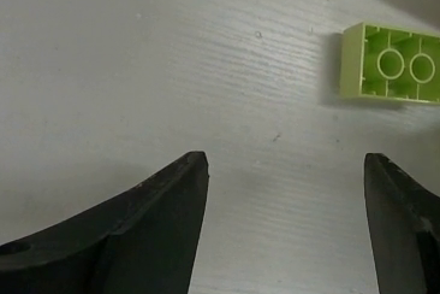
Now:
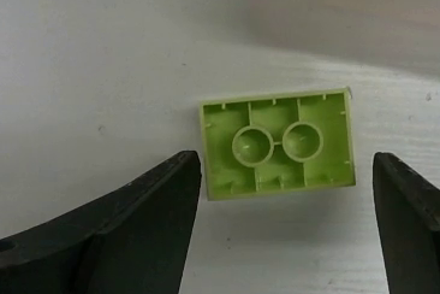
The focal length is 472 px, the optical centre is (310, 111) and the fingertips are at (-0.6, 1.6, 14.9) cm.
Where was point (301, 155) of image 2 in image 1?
[419, 78]
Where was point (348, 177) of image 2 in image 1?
out of view
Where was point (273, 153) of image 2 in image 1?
[403, 72]
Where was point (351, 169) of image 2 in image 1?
out of view
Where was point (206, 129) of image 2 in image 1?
[364, 43]
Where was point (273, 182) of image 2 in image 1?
[397, 93]
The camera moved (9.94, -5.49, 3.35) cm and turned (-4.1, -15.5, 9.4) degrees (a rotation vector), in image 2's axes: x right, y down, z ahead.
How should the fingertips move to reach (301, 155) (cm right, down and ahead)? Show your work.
Same point in image 1: (419, 78)
Lens distortion: small
Corrected for the turn = (419, 78) rotated by (4.1, 15.5, -9.4) degrees = (557, 8)
Parallax in x = 557 − 301 = 256 px
Pixels from centre = 557 − 310 = 247 px
Depth = (focal length × move right − pixels from centre × move ahead) / parallax = (472 × 9.94 − 247 × 3.35) / 256 = (4691.68 − 827.45) / 256 = 3864.23 / 256 = 15.1 cm
Right of the camera = (x − centre x) × depth / focal length = (301 − 310) × 15.1 / 472 = -0.3 cm
Down from the camera = (y − centre y) × depth / focal length = (155 − 111) × 15.1 / 472 = 1.4 cm
Offset = (right, down, depth) − fingertips = (-0.3, 1.4, 15.1) − (-0.6, 1.6, 14.9) = (0.3, -0.2, 0.2) cm
Between the fingers? yes
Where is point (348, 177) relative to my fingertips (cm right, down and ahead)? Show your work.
Same point in image 1: out of view, so can't triangulate
Estimated depth ≈ 15.1 cm
Right of the camera = (x − centre x) × depth / focal length = (348 − 310) × 15.1 / 472 = 1.2 cm
Down from the camera = (y − centre y) × depth / focal length = (177 − 111) × 15.1 / 472 = 2.1 cm
Offset = (right, down, depth) − fingertips = (1.2, 2.1, 15.1) − (-0.6, 1.6, 14.9) = (1.8, 0.5, 0.2) cm
Between the fingers? yes
